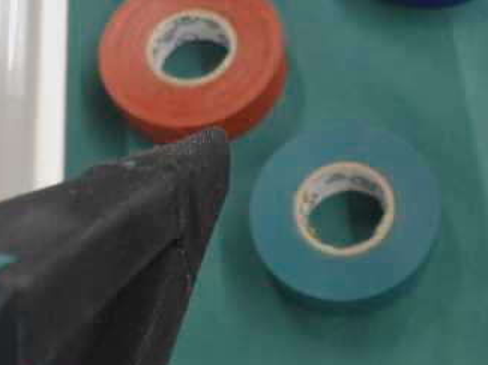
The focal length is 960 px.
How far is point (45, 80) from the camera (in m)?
0.353
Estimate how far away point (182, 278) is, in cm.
14.6
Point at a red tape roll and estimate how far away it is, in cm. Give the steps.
Pixel: (198, 6)
Endpoints: (99, 63), (285, 51)
Apparent span = √((285 − 99)² + (63 − 51)²) = 186 px
True span ≈ 7.5 cm
Depth = focal length × true span / apparent span = 960 × 7.5 / 186 = 38.7 cm
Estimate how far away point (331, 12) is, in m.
0.420
